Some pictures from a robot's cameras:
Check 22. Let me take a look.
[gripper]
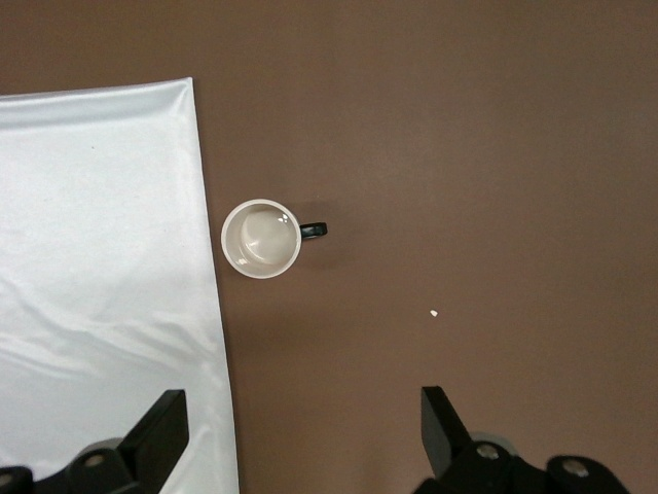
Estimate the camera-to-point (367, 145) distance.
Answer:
Approximately 544 mm
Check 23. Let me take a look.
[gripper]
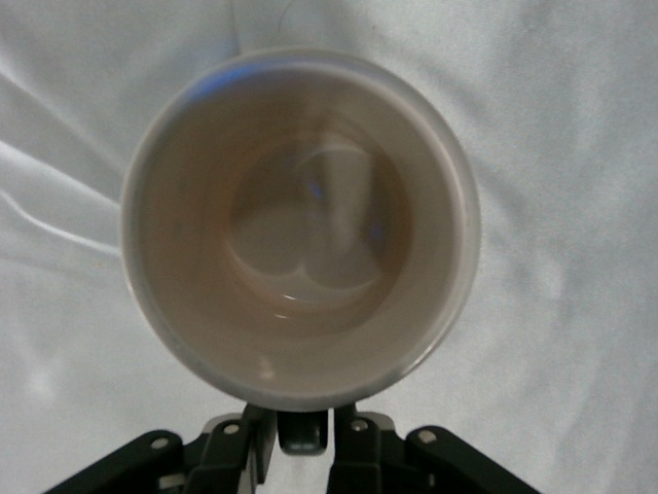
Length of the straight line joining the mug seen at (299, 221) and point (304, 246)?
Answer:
Approximately 12 mm
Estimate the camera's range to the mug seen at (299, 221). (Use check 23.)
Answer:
Approximately 182 mm
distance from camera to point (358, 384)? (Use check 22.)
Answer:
Approximately 578 mm
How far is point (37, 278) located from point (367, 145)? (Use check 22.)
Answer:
Approximately 501 mm
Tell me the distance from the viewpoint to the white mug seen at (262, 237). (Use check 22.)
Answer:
Approximately 555 mm
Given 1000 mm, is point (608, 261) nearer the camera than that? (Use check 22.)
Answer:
Yes
